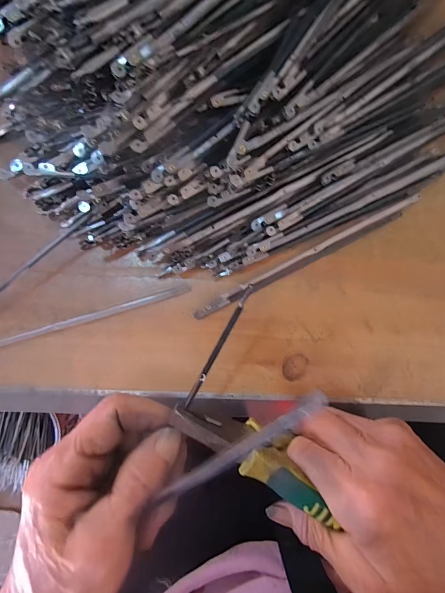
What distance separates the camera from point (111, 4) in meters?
0.170

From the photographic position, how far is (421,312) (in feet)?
0.799

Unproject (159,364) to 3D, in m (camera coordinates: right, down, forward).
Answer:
(-0.045, 0.049, 0.244)

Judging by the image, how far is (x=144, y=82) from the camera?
0.177m

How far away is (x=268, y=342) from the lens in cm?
24.4

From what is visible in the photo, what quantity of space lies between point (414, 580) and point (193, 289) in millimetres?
198

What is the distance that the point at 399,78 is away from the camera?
0.750 ft

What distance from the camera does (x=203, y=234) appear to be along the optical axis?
0.716ft

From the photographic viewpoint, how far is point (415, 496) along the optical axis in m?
0.156

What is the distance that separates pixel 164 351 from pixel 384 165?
0.207 meters

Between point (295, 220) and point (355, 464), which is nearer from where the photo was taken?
point (355, 464)

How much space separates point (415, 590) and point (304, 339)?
145mm

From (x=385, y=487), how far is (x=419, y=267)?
16.3 cm

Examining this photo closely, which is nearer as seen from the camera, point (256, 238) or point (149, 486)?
point (149, 486)

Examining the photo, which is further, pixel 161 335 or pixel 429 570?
pixel 161 335

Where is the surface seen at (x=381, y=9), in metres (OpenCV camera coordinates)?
(0.107, -0.193, 0.220)

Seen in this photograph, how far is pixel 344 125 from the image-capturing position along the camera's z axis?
0.216 metres

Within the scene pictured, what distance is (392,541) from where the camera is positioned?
147mm

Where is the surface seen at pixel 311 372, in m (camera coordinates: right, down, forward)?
(0.067, 0.057, 0.244)

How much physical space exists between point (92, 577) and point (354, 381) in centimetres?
19.1

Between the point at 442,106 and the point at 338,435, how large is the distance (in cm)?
25.2
